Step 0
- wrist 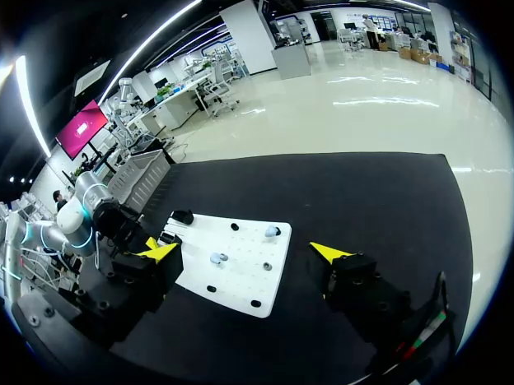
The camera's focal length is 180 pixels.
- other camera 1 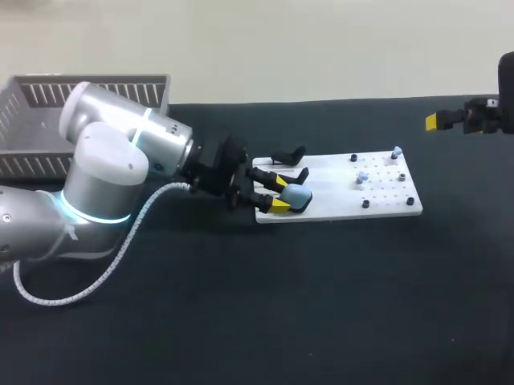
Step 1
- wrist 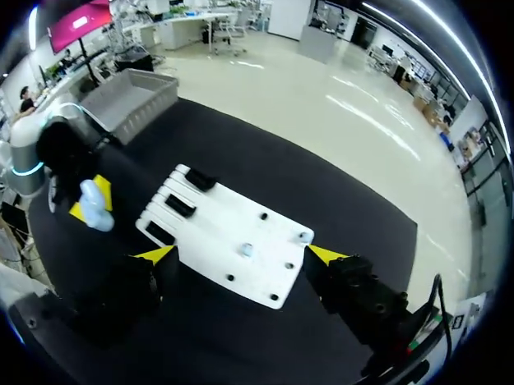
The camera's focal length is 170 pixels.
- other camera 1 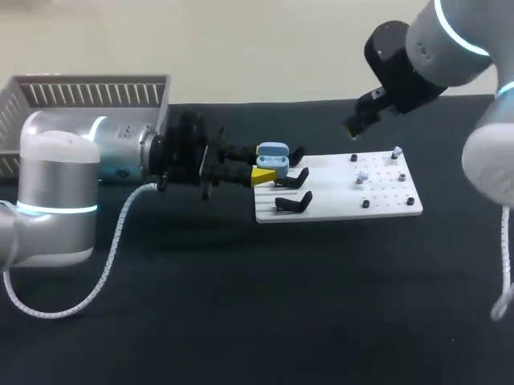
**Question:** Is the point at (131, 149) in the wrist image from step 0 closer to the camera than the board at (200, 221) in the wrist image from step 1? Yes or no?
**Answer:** No

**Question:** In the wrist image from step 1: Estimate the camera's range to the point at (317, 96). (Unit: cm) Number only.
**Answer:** 189.8

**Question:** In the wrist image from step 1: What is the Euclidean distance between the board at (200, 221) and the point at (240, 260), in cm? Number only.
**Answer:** 9.5

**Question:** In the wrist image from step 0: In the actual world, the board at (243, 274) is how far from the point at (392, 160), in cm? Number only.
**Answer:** 36.7

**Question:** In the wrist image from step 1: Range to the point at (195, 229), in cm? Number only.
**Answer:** 28.0

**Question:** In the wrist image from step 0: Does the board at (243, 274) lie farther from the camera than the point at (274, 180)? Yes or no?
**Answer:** No

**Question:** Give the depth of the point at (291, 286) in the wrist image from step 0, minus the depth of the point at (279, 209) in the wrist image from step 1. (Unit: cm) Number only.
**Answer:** -10.2

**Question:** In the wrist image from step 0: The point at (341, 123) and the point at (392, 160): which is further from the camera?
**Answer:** point at (341, 123)

